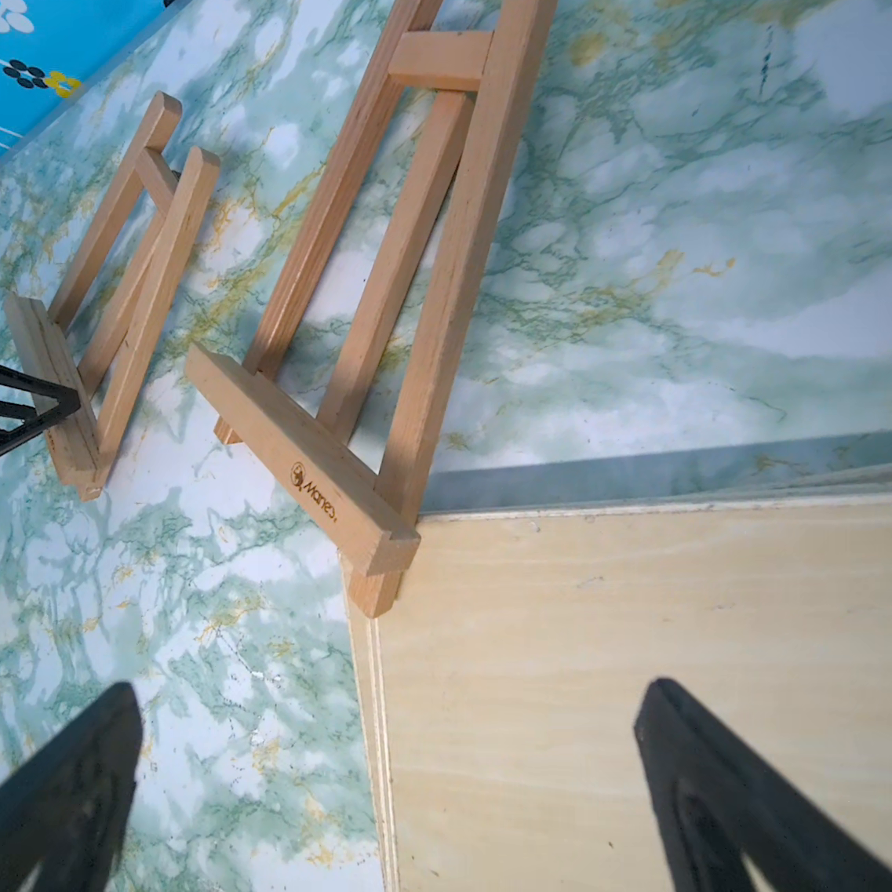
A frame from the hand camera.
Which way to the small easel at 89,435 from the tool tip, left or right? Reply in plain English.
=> The side of the gripper that the small easel at 89,435 is on is the left.
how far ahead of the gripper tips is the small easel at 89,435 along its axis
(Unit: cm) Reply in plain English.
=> The forward offset of the small easel at 89,435 from the gripper's fingertips along the tool axis is 31 centimetres.
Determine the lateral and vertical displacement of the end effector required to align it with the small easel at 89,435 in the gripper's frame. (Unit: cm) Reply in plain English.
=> The in-plane displacement from the gripper axis to the small easel at 89,435 amounts to 23 centimetres to the left and 12 centimetres down.
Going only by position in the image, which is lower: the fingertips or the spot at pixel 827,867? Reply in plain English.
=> The spot at pixel 827,867 is lower in the image.
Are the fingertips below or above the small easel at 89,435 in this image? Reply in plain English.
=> In the image, the fingertips are below the small easel at 89,435.
